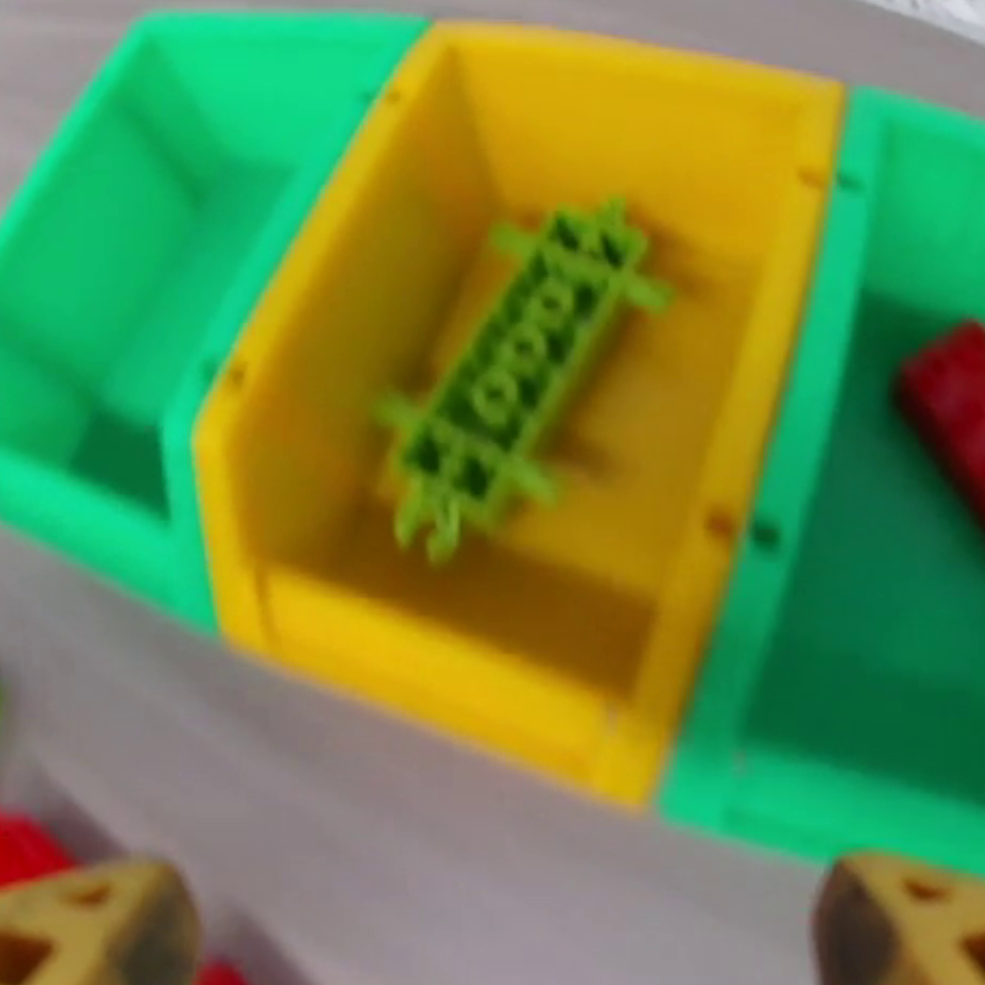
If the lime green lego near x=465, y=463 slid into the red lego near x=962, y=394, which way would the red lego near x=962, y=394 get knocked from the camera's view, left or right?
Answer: right
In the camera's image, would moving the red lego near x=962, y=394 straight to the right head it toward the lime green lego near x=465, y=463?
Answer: no
